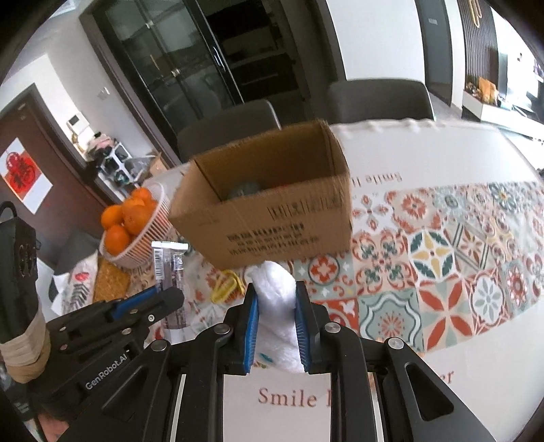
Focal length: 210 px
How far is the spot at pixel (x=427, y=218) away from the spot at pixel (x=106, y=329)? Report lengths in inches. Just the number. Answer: 17.0
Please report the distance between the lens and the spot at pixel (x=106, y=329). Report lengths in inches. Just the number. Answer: 3.4
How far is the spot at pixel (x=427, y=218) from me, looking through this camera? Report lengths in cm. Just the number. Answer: 29.5
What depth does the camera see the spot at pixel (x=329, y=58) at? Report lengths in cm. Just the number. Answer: 95.4
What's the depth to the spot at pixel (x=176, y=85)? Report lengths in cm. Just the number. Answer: 113.2
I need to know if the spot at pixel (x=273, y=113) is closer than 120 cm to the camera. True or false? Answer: True
